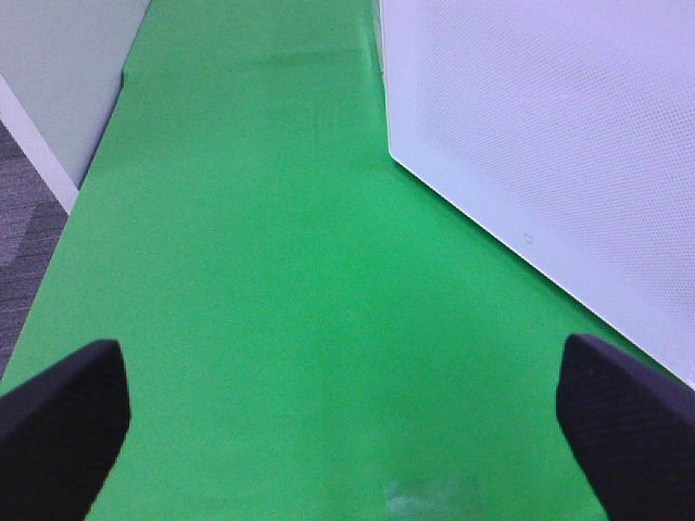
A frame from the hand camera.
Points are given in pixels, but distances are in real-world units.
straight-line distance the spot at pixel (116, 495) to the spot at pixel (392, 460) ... 18 centimetres.
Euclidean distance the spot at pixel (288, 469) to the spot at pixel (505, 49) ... 31 centimetres.
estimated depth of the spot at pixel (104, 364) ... 11 centimetres.
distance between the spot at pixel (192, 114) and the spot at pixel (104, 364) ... 60 centimetres.
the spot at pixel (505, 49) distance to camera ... 35 centimetres.
